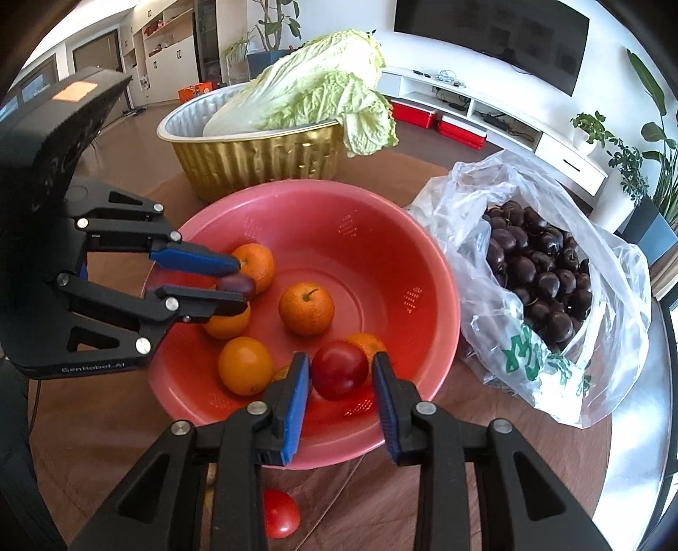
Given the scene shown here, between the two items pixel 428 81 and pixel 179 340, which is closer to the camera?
pixel 179 340

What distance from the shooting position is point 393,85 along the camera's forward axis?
1.334 meters

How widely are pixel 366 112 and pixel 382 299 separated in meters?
0.153

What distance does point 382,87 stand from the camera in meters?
1.381

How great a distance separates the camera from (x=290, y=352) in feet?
0.573

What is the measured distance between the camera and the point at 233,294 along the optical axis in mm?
139

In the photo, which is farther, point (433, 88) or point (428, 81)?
point (433, 88)

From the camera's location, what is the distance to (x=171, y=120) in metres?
0.211

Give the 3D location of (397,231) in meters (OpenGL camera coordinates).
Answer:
(0.040, 0.044, -0.174)

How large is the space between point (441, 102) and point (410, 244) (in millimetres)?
1992

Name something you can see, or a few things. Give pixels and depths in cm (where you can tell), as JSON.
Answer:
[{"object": "napa cabbage", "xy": [314, 89], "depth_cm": 15.8}, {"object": "red tomato", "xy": [280, 513], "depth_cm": 9.7}, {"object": "small purple grape", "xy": [237, 285], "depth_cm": 15.2}, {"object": "gold foil tray", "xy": [254, 161], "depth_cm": 20.3}, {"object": "clear plastic bag", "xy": [602, 360]}, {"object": "red plum-like fruit", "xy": [339, 370], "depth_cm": 12.3}]

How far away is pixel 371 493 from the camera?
125 millimetres

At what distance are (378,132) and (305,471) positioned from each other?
25.7cm

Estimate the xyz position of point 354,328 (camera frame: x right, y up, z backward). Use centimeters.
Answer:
(1.1, -2.5, -18.7)

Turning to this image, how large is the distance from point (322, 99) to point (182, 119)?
0.217 meters

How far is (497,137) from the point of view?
1.350 metres

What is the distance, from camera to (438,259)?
153 millimetres

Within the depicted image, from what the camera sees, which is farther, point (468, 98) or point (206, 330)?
point (468, 98)
